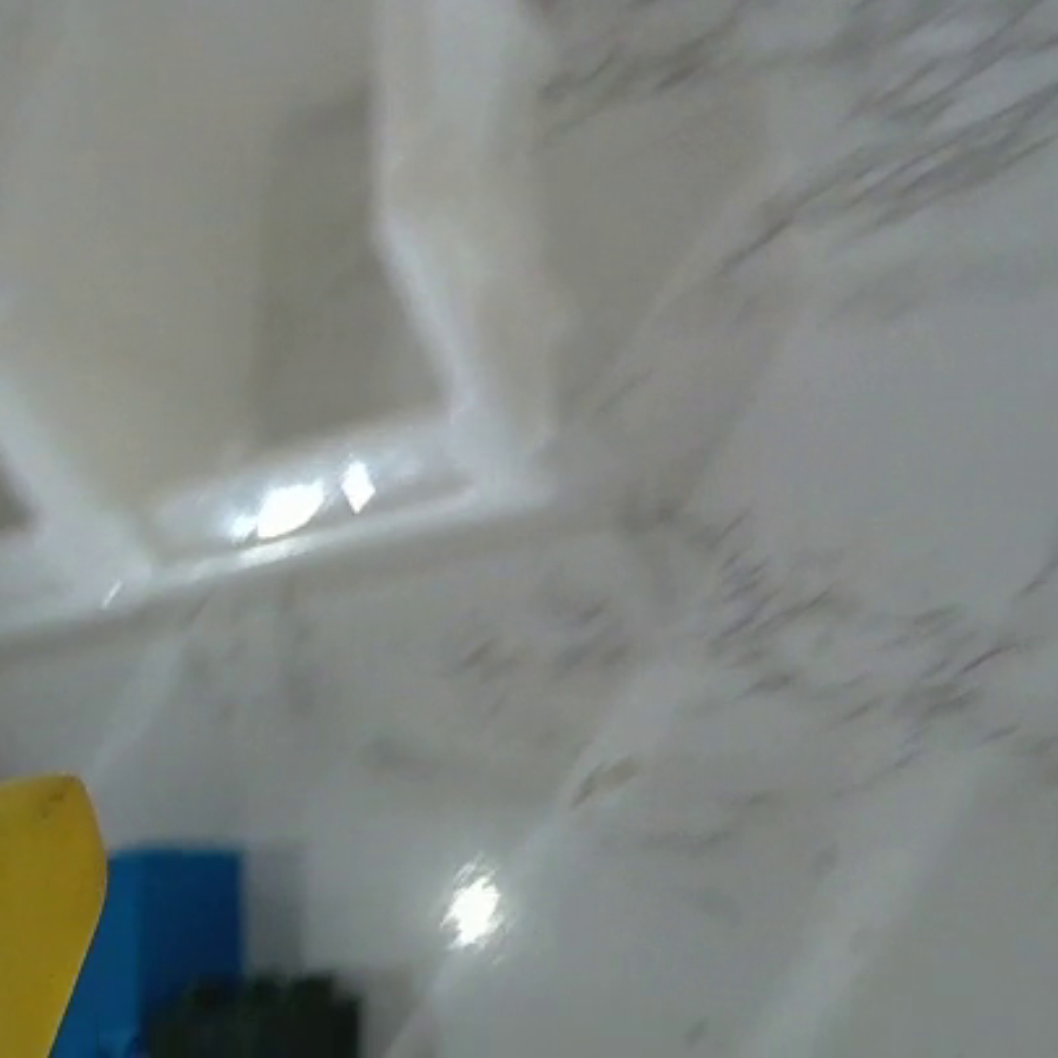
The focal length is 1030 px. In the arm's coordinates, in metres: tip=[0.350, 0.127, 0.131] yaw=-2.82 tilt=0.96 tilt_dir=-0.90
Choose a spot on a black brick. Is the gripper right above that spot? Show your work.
Black brick: pixel (248, 1020)
Spot straight below the gripper: (886, 885)
Error right in the image ≈ -0.119 m
Error up in the image ≈ -0.025 m
Image right, in the arm's axes = (cos(yaw), sin(yaw)) = (cos(-2.82), sin(-2.82)) = (-0.949, -0.316)
Image up, in the arm's axes = (-sin(yaw), cos(yaw)) = (0.316, -0.949)
Move = error right × image right + error up × image up = -0.119 × (-0.949, -0.316) + (-0.025) × (0.316, -0.949) = (0.105, 0.061) m
New position = tip + move = (0.350, 0.127) + (0.105, 0.061) = (0.455, 0.188) m
Distance to move = √(0.105² + 0.061²) = 0.121 m
Lined up (within 0.02 m)? 0.121 ≥ 0.02, so no
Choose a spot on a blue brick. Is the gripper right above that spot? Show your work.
Blue brick: pixel (157, 942)
Spot straight below the gripper: (886, 885)
Error right in the image ≈ -0.152 m
Error up in the image ≈ -0.011 m
Image right, in the arm's axes = (cos(yaw), sin(yaw)) = (cos(-2.82), sin(-2.82)) = (-0.949, -0.316)
Image up, in the arm's axes = (-sin(yaw), cos(yaw)) = (0.316, -0.949)
Move = error right × image right + error up × image up = -0.152 × (-0.949, -0.316) + (-0.011) × (0.316, -0.949) = (0.141, 0.058) m
New position = tip + move = (0.350, 0.127) + (0.141, 0.058) = (0.491, 0.185) m
Distance to move = √(0.141² + 0.058²) = 0.152 m
Lined up (within 0.02 m)? 0.152 ≥ 0.02, so no
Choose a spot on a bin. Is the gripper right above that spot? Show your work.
Bin: pixel (233, 329)
Spot straight below the gripper: (886, 885)
Error right in the image ≈ -0.172 m
Error up in the image ≈ 0.154 m
Image right, in the arm's axes = (cos(yaw), sin(yaw)) = (cos(-2.82), sin(-2.82)) = (-0.949, -0.316)
Image up, in the arm's axes = (-sin(yaw), cos(yaw)) = (0.316, -0.949)
Move = error right × image right + error up × image up = -0.172 × (-0.949, -0.316) + 0.154 × (0.316, -0.949) = (0.212, -0.092) m
New position = tip + move = (0.350, 0.127) + (0.212, -0.092) = (0.562, 0.035) m
Distance to move = √(0.212² + (-0.092)²) = 0.231 m
Lined up (within 0.02 m)? 0.231 ≥ 0.02, so no
